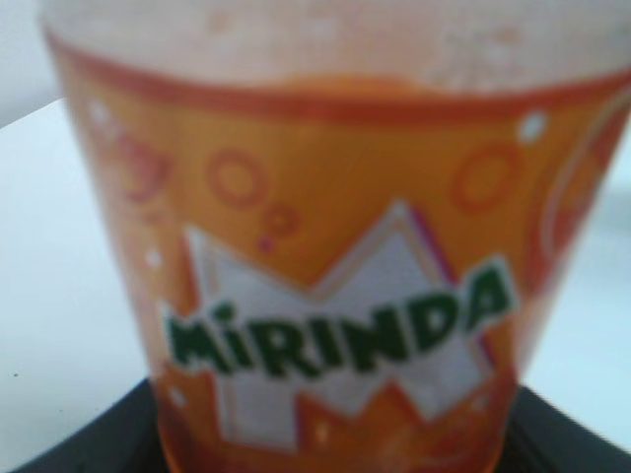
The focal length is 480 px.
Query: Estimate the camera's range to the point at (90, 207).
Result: 13.1 inches
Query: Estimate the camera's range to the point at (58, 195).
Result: 13.6 inches
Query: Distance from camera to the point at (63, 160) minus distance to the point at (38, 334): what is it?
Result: 5.4 inches
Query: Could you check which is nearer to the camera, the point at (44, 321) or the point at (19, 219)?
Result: the point at (44, 321)
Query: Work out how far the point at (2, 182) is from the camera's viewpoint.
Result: 14.1 inches
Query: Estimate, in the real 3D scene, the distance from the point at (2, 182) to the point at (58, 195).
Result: 2.0 inches
